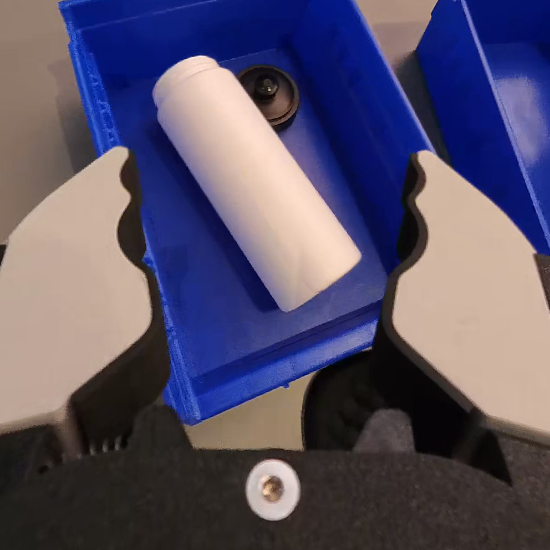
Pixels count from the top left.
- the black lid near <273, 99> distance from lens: 377 mm
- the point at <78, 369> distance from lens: 70 mm
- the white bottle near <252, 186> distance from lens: 313 mm
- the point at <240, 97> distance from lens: 325 mm
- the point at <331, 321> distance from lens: 380 mm
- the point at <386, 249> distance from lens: 392 mm
